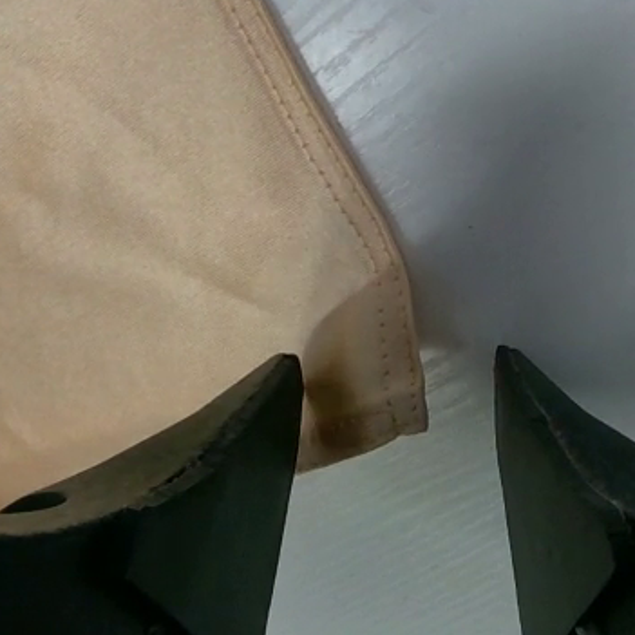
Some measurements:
(1) Please estimate how far the cloth at (105, 205) lies ahead of the gripper tips along its pointing axis. Report lengths in meters.
Solution: 0.031 m ahead.
(2) Measure the sideways offset of the cloth at (105, 205) from the jaws. Report lengths in meters.
Solution: 0.063 m to the left or so.
